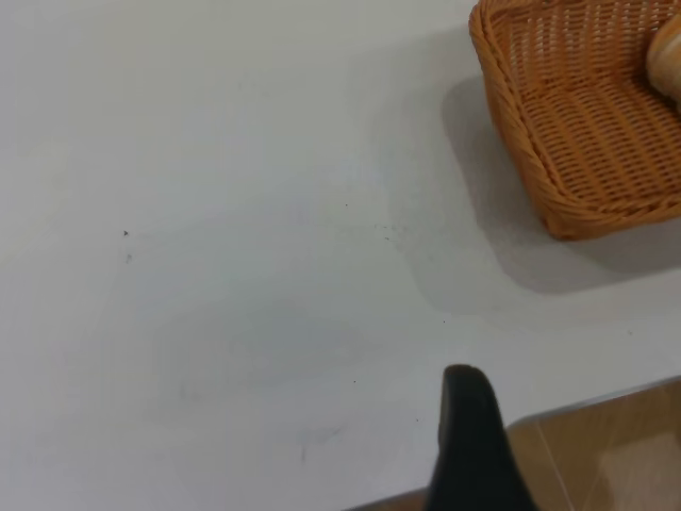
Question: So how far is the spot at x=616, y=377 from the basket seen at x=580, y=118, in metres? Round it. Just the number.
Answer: 0.21

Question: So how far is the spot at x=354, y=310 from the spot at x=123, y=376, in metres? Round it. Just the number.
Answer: 0.16

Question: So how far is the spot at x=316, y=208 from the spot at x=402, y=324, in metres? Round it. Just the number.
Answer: 0.11

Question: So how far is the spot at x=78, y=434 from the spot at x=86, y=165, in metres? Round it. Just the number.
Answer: 0.21

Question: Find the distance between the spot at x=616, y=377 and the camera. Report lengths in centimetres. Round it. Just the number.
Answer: 43

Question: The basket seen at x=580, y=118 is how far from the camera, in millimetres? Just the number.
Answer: 514

